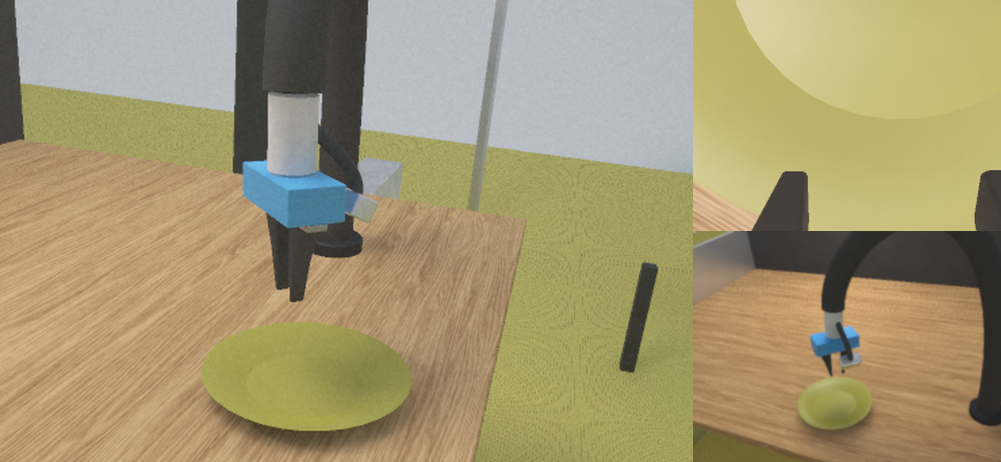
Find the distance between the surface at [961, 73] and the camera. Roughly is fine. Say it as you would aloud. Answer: Nineteen centimetres
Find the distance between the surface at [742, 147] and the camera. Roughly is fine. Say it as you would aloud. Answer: Nineteen centimetres
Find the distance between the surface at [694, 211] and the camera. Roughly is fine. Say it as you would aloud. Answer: Twenty-two centimetres
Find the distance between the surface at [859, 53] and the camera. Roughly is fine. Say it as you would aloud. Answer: Eighteen centimetres
